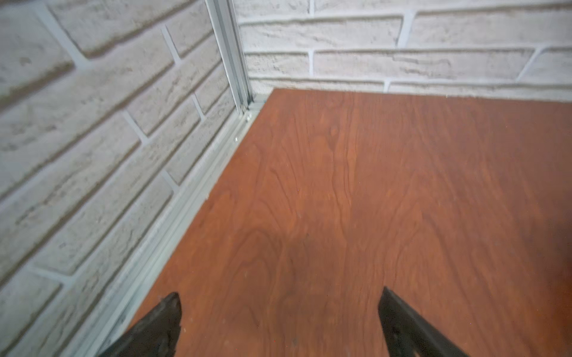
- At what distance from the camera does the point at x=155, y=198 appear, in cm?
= 29.8
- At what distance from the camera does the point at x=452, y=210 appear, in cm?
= 21.7
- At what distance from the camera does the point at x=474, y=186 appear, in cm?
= 23.1
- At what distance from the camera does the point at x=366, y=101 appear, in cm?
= 35.4
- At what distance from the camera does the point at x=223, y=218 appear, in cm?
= 24.7
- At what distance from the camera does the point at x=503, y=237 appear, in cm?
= 19.4
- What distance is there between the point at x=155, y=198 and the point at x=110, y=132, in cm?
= 10.4
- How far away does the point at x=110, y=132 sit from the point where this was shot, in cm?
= 22.5
